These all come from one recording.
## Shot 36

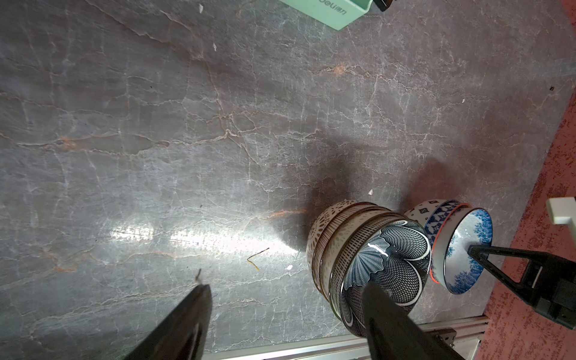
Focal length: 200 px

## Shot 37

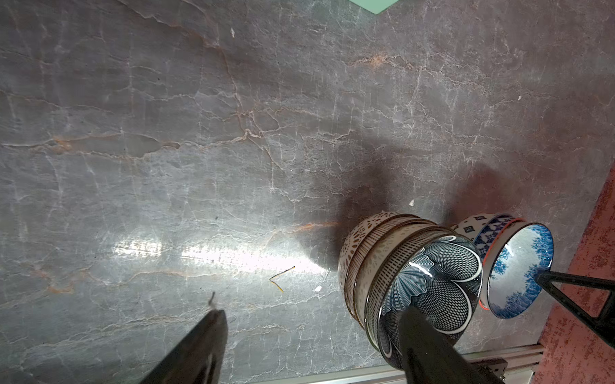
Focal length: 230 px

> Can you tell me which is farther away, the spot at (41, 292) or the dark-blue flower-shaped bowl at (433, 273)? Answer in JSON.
{"answer": "dark-blue flower-shaped bowl at (433, 273)"}
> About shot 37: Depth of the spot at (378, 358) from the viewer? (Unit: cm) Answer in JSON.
{"answer_cm": 34.2}
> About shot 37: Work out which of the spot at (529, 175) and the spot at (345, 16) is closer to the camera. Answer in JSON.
{"answer": "spot at (345, 16)"}
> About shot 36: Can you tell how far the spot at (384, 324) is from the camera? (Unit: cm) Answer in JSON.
{"answer_cm": 7.5}
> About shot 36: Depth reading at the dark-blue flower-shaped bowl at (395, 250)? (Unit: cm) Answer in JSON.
{"answer_cm": 22.9}
